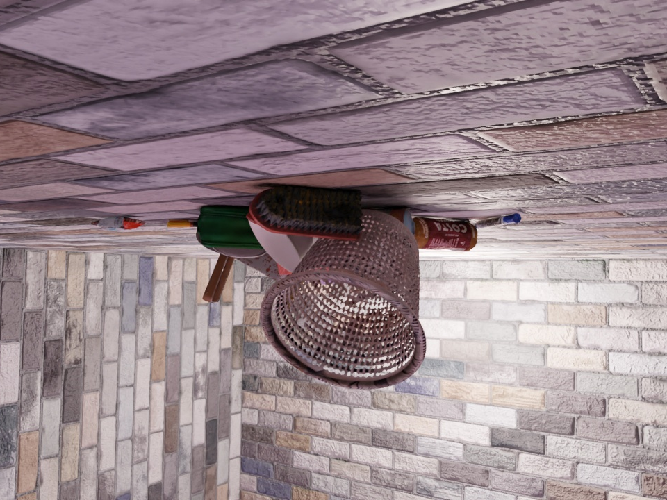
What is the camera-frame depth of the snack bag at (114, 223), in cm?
122.3
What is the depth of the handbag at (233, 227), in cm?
106.0
